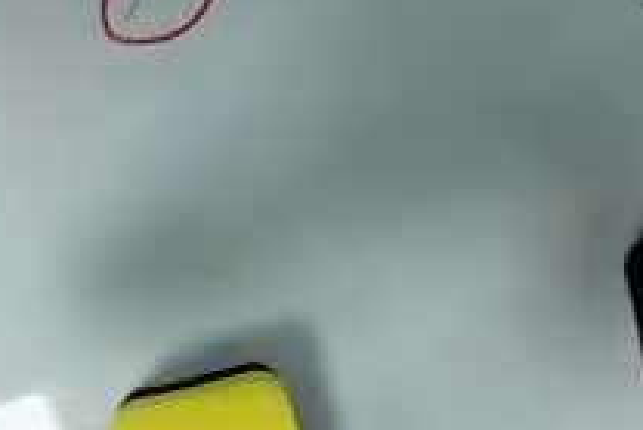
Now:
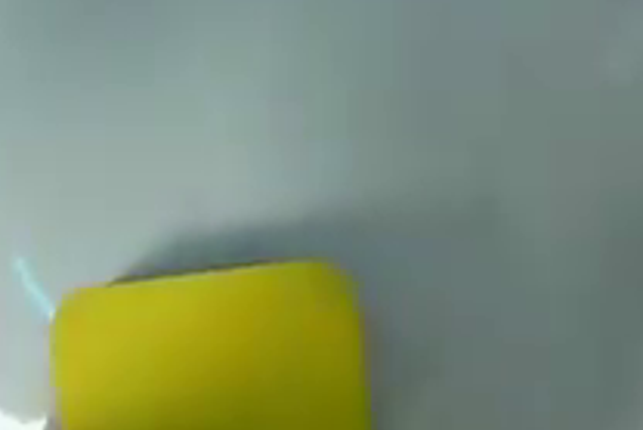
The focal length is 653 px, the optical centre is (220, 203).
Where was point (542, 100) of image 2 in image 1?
[426, 219]
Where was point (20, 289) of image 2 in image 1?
[72, 400]
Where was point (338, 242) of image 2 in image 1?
[284, 344]
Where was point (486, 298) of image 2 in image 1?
[392, 368]
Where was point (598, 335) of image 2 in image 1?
[480, 381]
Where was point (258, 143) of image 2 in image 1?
[221, 283]
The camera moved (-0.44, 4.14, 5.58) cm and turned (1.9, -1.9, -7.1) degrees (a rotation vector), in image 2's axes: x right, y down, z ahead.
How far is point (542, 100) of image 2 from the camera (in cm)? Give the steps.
Same point in image 1: (426, 219)
Lens distortion: too large to triangulate
Depth by eye ≈ 13.0 cm
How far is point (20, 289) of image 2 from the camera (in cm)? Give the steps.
Same point in image 1: (72, 400)
Lens distortion: too large to triangulate
Depth by eye ≈ 12.8 cm
